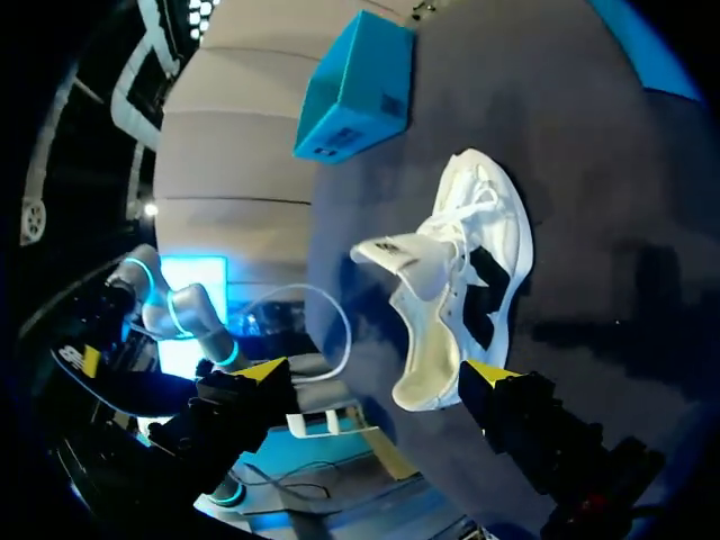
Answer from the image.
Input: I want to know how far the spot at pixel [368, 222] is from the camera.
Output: About 50.9 centimeters
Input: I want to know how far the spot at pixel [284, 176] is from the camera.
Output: About 162.6 centimeters
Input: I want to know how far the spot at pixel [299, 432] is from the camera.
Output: About 176.7 centimeters
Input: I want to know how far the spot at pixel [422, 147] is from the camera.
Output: About 35.3 centimeters
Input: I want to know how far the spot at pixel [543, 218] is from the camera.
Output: About 19.8 centimeters
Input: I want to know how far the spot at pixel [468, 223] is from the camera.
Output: About 19.6 centimeters
